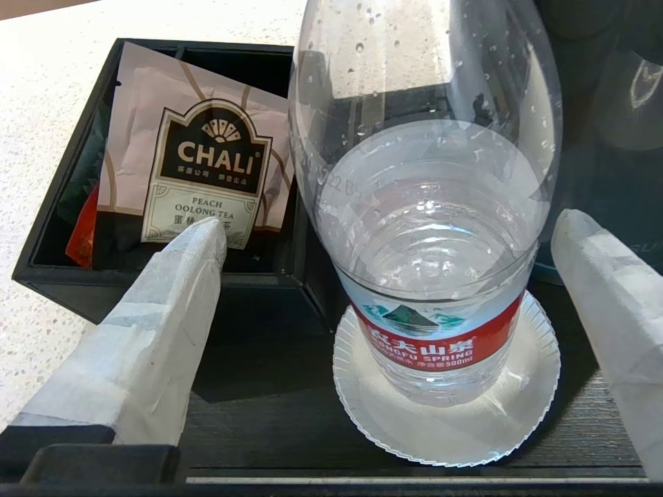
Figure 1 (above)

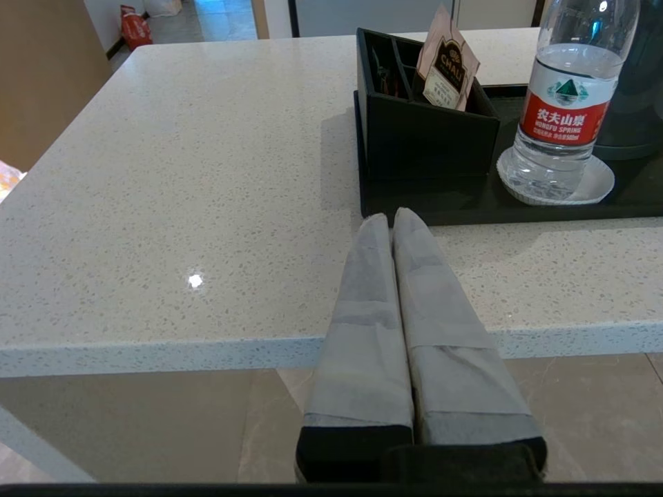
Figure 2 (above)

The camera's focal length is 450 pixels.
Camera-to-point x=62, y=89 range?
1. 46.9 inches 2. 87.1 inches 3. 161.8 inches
2
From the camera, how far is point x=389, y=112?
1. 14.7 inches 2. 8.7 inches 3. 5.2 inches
1
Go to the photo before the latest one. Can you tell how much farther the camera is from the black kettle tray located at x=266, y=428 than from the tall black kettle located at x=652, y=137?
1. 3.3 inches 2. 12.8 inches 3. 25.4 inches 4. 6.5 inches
1
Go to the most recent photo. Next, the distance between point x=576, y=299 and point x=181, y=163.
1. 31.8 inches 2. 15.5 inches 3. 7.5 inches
2
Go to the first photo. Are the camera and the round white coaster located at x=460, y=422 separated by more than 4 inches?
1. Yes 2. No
1
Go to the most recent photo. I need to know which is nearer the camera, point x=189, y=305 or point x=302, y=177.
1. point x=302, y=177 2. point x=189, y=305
2
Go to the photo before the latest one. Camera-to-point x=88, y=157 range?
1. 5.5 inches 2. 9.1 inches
2
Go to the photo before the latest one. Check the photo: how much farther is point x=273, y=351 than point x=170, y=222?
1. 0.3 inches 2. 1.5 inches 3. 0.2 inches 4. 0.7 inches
2
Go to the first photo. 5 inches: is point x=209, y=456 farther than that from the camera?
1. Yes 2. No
1
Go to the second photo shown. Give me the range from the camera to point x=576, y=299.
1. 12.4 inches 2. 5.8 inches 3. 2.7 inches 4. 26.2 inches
1
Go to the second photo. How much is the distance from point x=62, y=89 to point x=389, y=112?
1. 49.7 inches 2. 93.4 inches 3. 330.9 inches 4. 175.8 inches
2
